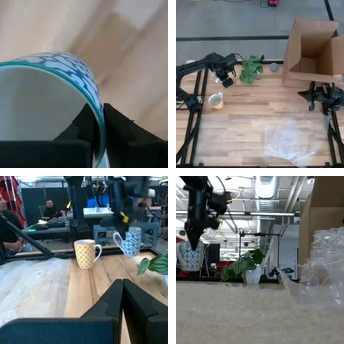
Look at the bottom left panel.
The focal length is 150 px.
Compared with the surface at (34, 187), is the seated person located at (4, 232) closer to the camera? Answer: Yes.
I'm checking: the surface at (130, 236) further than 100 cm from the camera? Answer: No.
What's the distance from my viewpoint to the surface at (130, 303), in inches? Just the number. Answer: 3.0
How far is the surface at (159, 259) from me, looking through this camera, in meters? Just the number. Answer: 0.404
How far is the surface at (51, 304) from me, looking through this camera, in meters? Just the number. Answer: 0.384
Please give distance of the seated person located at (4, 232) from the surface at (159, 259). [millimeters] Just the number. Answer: 720
